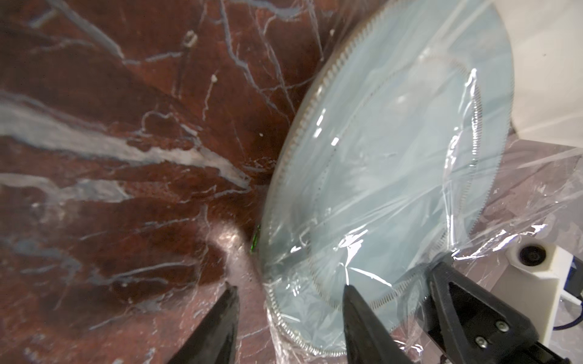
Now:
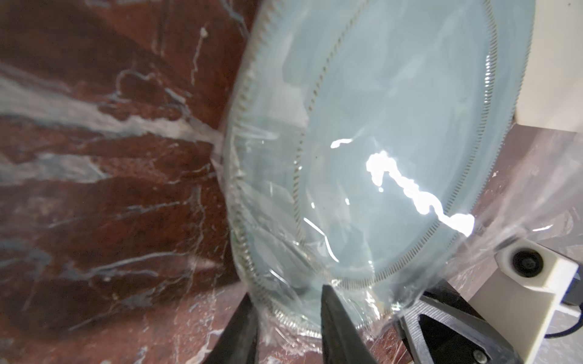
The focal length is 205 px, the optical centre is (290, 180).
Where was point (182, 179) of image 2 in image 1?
[192, 199]
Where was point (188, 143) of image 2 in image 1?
[198, 168]
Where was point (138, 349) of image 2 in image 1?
[147, 350]
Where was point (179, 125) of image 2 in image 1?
[191, 154]
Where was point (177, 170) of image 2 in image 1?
[188, 191]
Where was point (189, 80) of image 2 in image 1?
[200, 117]
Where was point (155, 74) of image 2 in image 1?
[173, 113]
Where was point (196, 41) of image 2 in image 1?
[207, 85]
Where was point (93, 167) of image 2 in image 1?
[119, 189]
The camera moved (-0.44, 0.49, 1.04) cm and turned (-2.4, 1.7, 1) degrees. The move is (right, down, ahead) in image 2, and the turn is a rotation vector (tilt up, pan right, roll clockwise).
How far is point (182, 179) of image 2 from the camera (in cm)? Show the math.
Same point in image 1: (192, 199)
Lens distortion: small
Without the rotation = (192, 199) rotated by (2.4, -1.7, -1) degrees = (185, 192)
Disparity in y = 192 − 179 = 13 px
Pixels from centre = 192 − 180 = 12 px
Depth = (focal length × move down − pixels from centre × move ahead) ÷ disparity = (205 × 0.49 − 12 × 1.04) ÷ 13 = (100.45 − 12.48) ÷ 13 = 87.97 ÷ 13 = 6.8 cm
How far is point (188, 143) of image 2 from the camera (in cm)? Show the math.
Same point in image 1: (198, 168)
Lens distortion: small
Without the rotation = (198, 168) rotated by (2.4, -1.7, -1) degrees = (190, 161)
Disparity in y = 161 − 143 = 18 px
Pixels from centre = 161 − 180 = -19 px
Depth = (focal length × move down − pixels from centre × move ahead) ÷ disparity = (205 × 0.49 − (-19) × 1.04) ÷ 18 = (100.45 − (-19.76)) ÷ 18 = 120.21 ÷ 18 = 6.7 cm
